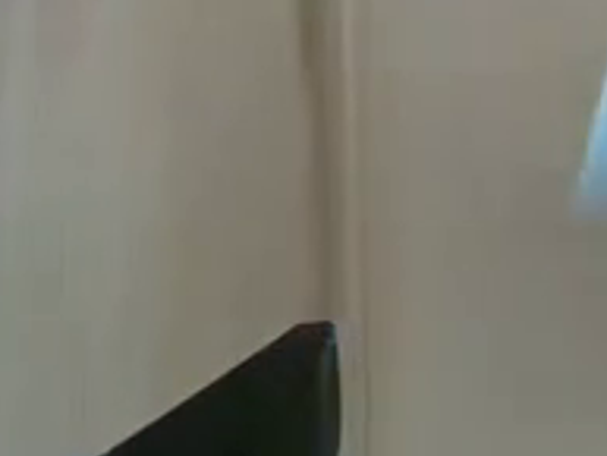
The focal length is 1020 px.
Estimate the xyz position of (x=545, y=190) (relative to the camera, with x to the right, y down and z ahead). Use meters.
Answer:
(0.039, -0.006, 0.161)

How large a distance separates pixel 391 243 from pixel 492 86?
0.101 feet

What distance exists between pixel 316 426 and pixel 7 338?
0.107m

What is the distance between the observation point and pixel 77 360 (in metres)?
0.186

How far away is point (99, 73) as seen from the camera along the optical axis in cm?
17.7

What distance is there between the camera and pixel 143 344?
0.599 ft

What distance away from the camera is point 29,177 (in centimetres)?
18.3

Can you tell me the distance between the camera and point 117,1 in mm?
174

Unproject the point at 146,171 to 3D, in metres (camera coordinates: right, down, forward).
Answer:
(-0.025, -0.010, 0.177)

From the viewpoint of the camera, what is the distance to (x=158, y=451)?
78 mm

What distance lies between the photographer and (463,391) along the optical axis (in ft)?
0.557

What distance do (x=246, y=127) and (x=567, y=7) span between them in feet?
0.184

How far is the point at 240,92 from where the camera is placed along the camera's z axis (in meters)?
0.171

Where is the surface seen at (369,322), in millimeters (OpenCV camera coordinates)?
(12, 16, 172)

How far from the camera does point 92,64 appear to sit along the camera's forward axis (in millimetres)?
177
